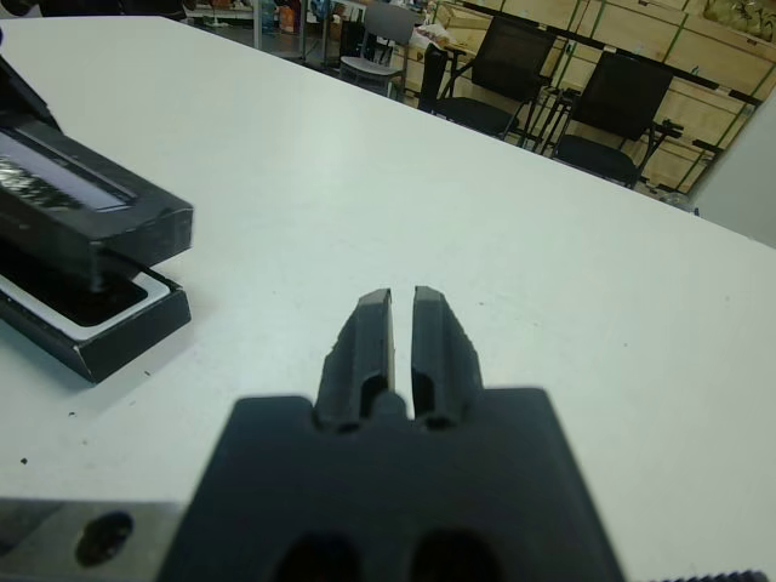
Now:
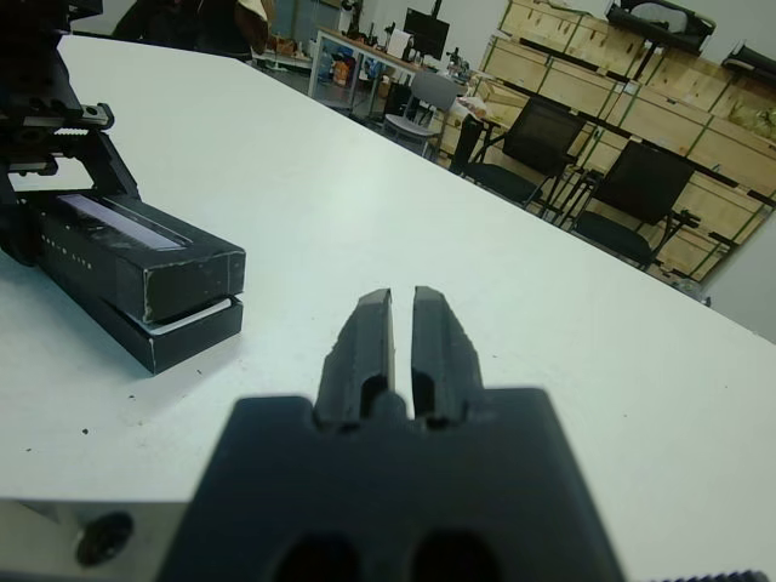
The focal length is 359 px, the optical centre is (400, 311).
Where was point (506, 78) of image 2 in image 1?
[465, 0]
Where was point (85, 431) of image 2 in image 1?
[24, 460]
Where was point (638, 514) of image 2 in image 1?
[647, 447]
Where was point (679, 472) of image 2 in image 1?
[685, 395]
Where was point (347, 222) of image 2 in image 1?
[303, 179]
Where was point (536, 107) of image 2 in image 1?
[501, 27]
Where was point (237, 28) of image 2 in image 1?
out of view
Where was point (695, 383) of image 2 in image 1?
[693, 300]
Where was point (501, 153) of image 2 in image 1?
[470, 83]
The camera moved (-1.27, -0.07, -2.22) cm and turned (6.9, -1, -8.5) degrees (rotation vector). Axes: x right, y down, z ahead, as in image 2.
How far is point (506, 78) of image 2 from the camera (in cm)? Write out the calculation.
Same point in image 1: (465, 0)
Lens distortion: small
With the camera's turn undone = (465, 0) rotated by (-6.9, 1, 8.5) degrees = (504, 80)
Parallax in x = 504 - 506 = -2 px, too small to triangulate
Estimated depth: about 255.7 cm
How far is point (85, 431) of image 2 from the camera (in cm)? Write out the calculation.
Same point in image 1: (24, 460)
Lens distortion: too large to triangulate
Estimated depth: about 13.9 cm
